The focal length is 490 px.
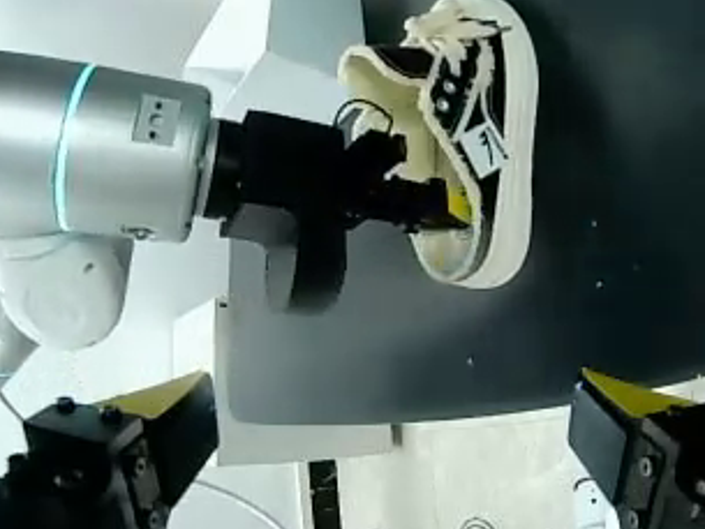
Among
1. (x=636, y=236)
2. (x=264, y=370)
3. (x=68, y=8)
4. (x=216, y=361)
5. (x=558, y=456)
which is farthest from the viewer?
(x=68, y=8)

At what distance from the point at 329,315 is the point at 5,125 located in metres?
0.40

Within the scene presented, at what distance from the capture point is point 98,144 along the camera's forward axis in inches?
8.58

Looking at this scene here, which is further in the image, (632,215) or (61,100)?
(632,215)

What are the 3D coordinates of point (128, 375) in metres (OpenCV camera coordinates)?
(-0.727, 0.370, 1.439)

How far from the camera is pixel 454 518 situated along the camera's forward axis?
1249mm

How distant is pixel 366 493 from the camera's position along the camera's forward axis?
1.57 metres

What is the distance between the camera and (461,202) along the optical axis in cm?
34.3

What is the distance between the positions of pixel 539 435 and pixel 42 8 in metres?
2.14

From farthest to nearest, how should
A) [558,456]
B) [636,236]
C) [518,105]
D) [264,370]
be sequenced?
[558,456] > [264,370] > [518,105] > [636,236]

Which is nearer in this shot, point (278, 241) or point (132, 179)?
point (132, 179)

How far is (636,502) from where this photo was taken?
0.07 m

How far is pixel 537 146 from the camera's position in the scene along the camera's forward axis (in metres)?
0.34

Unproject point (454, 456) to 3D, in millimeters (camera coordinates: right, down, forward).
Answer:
(274, 547, 1284)

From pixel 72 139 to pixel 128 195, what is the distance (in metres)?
0.04

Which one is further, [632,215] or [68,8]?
[68,8]

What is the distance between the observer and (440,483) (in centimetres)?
131.1

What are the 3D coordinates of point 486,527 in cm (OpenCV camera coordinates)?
(34.2, 72.7, 115.4)

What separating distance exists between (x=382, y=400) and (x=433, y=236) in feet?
0.59

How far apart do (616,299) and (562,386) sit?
0.07m

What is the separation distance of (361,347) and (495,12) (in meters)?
0.34

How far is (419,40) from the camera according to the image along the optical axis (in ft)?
1.13

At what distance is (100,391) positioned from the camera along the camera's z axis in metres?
1.38
